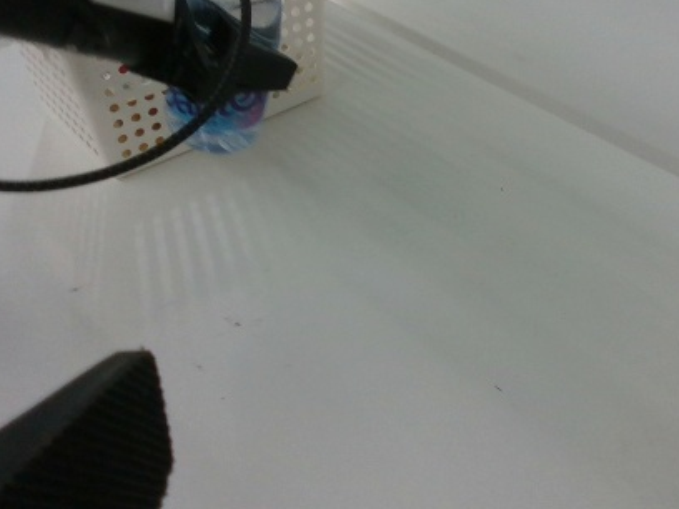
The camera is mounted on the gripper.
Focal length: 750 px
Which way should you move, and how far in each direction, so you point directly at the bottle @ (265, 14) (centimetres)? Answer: Left: 11.0 cm, up: 2.3 cm.
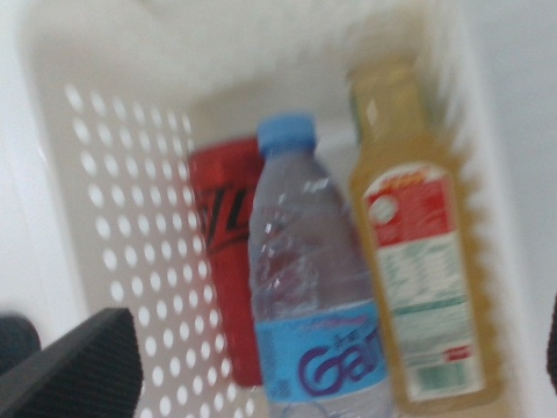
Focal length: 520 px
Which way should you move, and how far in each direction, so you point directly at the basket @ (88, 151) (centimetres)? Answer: Left: 11.3 cm, up: 0.8 cm.
